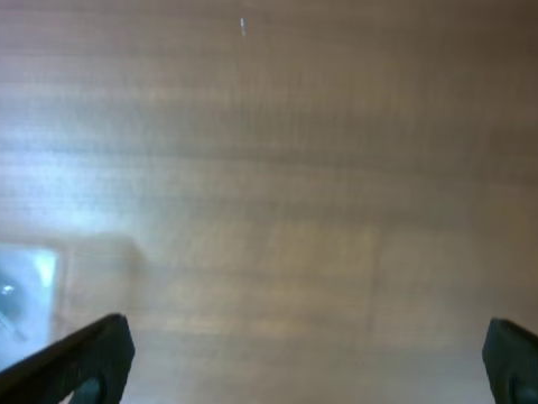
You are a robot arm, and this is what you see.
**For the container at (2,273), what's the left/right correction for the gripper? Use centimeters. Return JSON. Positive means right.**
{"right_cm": -27.0}

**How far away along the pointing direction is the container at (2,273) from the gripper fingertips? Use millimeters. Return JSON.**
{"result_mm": 189}

